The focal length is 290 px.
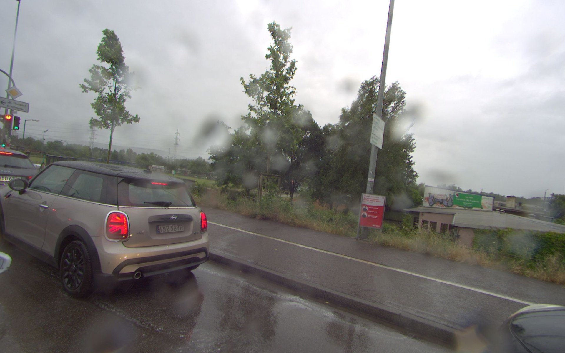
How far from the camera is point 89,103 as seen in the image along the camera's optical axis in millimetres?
20626

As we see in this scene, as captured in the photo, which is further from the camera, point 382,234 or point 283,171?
point 283,171

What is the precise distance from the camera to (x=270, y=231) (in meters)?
8.91

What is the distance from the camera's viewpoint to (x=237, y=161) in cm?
4190

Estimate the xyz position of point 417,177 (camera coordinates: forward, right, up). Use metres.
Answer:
(52.08, 24.00, 1.21)

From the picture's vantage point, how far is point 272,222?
926cm

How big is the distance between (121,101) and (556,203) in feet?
318

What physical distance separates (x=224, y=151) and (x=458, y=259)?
39446 millimetres

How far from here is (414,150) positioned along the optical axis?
167 feet

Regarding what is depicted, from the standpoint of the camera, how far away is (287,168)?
39.6 meters

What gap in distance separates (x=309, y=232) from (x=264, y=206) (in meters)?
2.43

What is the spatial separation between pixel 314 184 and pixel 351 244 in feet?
102

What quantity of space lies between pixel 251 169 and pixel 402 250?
41125 millimetres

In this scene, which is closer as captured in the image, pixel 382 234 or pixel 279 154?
pixel 382 234

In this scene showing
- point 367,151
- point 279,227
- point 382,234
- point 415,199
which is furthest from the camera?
point 415,199

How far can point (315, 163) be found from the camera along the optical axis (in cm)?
3888

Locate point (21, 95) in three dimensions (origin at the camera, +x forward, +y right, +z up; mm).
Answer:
(18553, -16742, 5449)

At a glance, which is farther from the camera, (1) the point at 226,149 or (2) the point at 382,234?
(1) the point at 226,149

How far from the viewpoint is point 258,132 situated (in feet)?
39.2

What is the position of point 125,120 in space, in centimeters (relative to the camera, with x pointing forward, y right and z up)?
(1691, -921, 359)

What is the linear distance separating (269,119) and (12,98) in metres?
18.6

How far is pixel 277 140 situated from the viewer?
11.2 metres

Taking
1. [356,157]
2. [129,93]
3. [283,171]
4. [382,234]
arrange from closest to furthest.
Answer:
[382,234] < [129,93] < [356,157] < [283,171]
